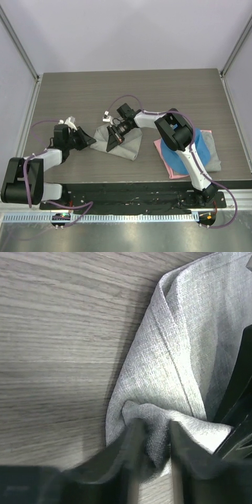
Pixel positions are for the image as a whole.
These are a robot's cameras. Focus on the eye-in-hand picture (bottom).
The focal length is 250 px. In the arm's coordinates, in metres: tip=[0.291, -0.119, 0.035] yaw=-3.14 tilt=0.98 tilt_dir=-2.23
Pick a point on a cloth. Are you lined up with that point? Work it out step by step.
Cloth: at (173, 355)
Going straight down, the gripper lands at: (128, 417)
Error right in the image ≈ 0.020 m
Error up in the image ≈ 0.042 m
Image right, in the arm's axes = (cos(yaw), sin(yaw)) = (cos(-3.14), sin(-3.14)) = (-1.000, -0.002)
Image up, in the arm's axes = (-sin(yaw), cos(yaw)) = (0.002, -1.000)
Move = error right × image right + error up × image up = 0.020 × (-1.000, -0.002) + 0.042 × (0.002, -1.000) = (-0.020, -0.042) m
New position = tip + move = (0.291, -0.119) + (-0.020, -0.042) = (0.271, -0.161) m
Length of the move = √((-0.020)² + (-0.042)²) = 0.047 m
Lined up (within 0.02 m)? 0.047 ≥ 0.02, so no
